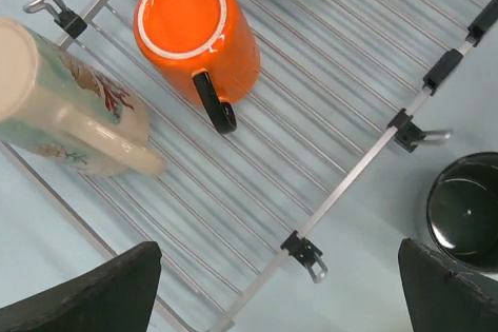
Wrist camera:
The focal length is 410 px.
What advance is still needed to bring the fingertips level with the cup at pixel (14, 88)?
Options: 13.8 centimeters | 23.8 centimeters
13.8 centimeters
sideways offset the orange mug at pixel (192, 30) vs gripper
Options: 6.5 centimeters to the right | 6.5 centimeters to the left
6.5 centimeters to the left
Sideways adjustment for the cup at pixel (14, 88)?
Options: 16.8 centimeters to the right | 16.8 centimeters to the left
16.8 centimeters to the left
At what distance from the camera does the orange mug at pixel (192, 30) appear?
Options: 18.4 centimeters | 30.3 centimeters
30.3 centimeters
